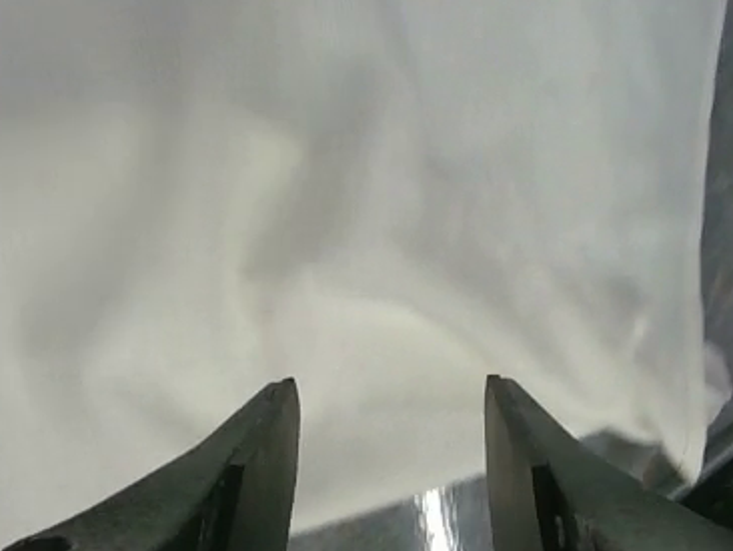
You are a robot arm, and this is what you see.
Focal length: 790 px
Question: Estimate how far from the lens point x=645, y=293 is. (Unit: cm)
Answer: 40.4 centimetres

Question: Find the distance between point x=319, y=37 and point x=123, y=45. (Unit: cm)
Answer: 6.4 centimetres

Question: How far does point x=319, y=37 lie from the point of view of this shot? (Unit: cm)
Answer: 25.8 centimetres

